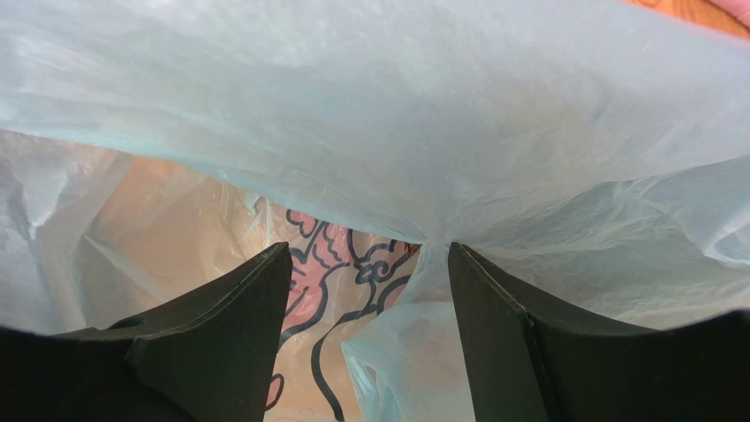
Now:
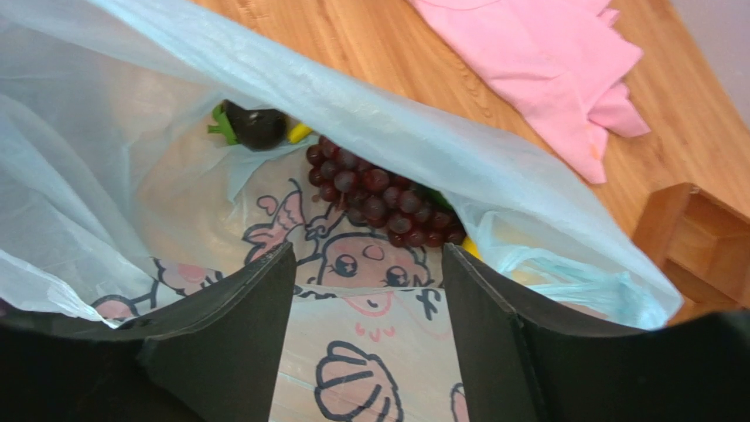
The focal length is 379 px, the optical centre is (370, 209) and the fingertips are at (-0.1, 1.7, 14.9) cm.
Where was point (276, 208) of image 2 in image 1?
[314, 229]
